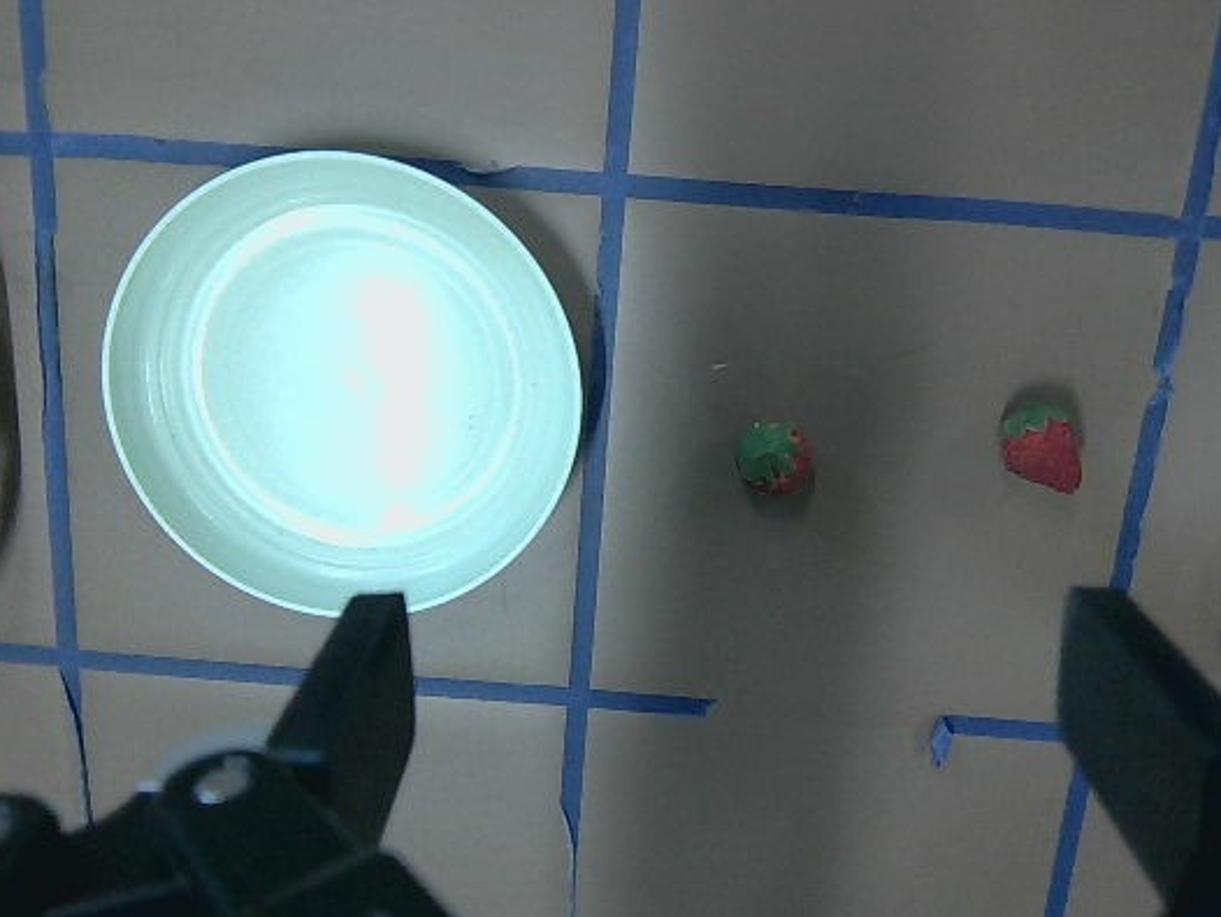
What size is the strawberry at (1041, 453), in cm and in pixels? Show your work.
Actual size ~ 3.3 cm
Opposite edges: (1041, 402), (1041, 484)
Apparent size = 484 - 402 = 82 px
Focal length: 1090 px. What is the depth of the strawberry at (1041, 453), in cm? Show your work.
Distance from the camera = focal length * actual size / apparent size = 1090 * 3.3 / 82 = 43.9 cm
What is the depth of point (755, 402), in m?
0.47
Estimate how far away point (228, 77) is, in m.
0.44
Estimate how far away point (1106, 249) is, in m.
0.45
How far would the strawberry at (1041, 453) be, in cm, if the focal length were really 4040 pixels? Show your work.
Distance from the camera = focal length * actual size / apparent size = 4040 * 3.3 / 82 = 162.6 cm
